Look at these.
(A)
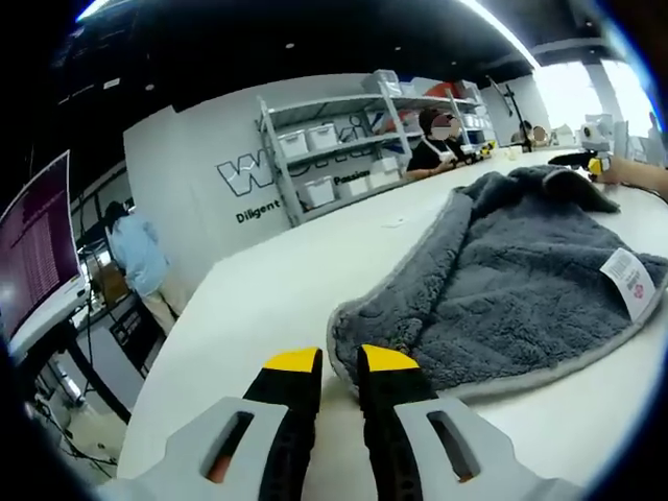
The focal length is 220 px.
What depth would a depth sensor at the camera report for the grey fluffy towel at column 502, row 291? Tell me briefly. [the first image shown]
Around 12.1 centimetres.
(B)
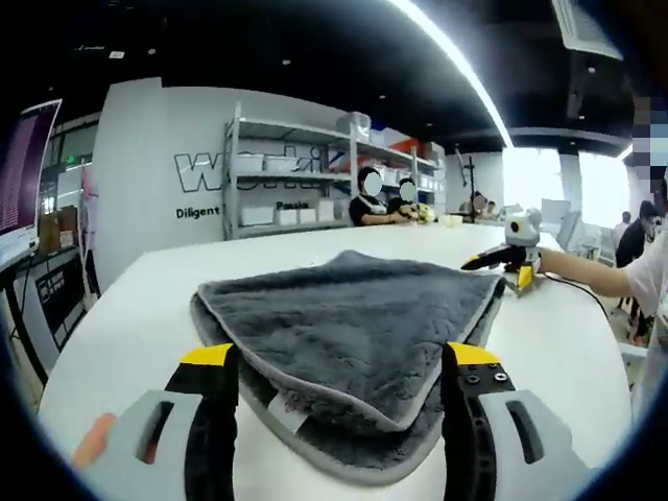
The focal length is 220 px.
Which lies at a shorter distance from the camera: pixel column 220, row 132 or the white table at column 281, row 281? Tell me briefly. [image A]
The white table at column 281, row 281, I think.
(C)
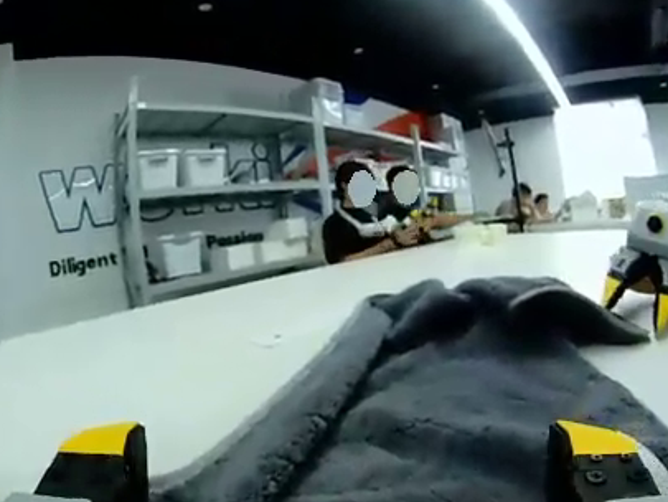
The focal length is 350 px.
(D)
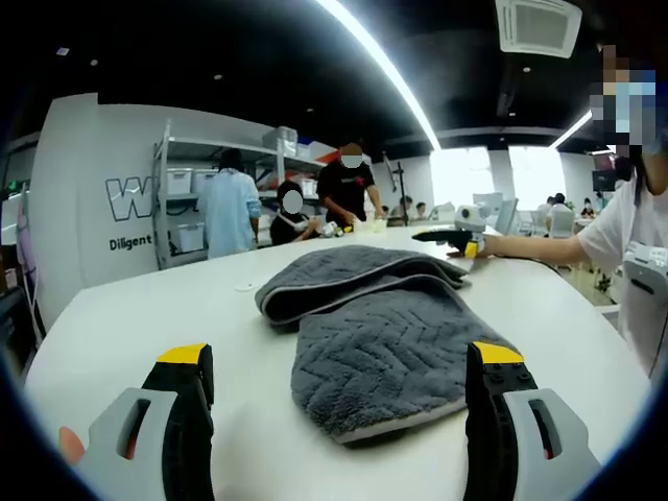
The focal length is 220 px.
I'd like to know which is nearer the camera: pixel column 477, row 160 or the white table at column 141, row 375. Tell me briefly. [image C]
The white table at column 141, row 375 is closer to the camera.
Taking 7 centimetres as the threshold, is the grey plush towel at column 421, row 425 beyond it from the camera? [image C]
Yes.
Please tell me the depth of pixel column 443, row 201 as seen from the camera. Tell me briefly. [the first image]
It's 48.3 centimetres away.
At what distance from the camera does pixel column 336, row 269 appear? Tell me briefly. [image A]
It's 31.1 centimetres away.
